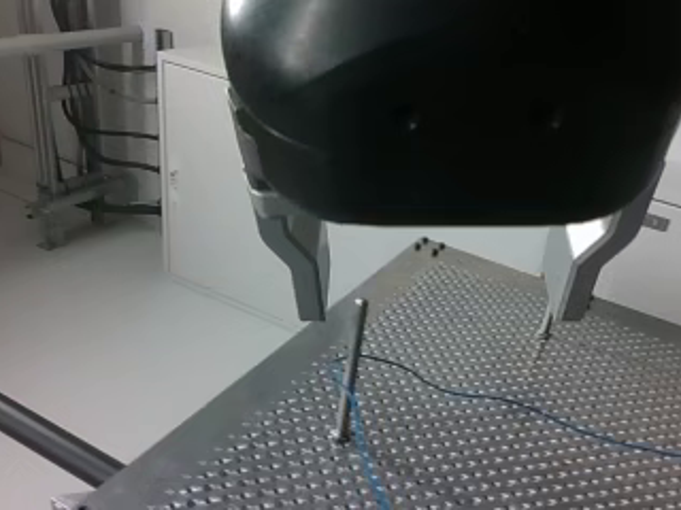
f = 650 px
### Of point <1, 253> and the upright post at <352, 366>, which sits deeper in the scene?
Point <1, 253>

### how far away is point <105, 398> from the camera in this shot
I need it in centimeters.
160.7 centimeters

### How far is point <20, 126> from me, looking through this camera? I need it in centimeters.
261.4 centimeters

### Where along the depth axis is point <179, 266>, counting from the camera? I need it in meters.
2.076 meters

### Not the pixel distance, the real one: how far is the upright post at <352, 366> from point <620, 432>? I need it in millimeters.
315 millimeters

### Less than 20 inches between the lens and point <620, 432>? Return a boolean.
False

